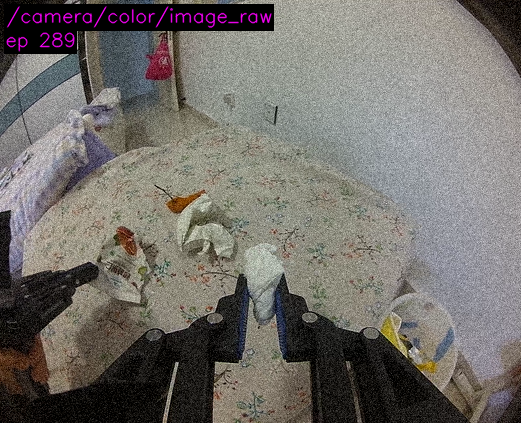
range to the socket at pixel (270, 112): 73.4 cm
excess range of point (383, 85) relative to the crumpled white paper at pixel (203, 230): 8.0 cm
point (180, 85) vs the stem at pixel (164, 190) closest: the stem at pixel (164, 190)
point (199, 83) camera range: 124.1 cm
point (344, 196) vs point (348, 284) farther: point (344, 196)
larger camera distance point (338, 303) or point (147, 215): point (147, 215)
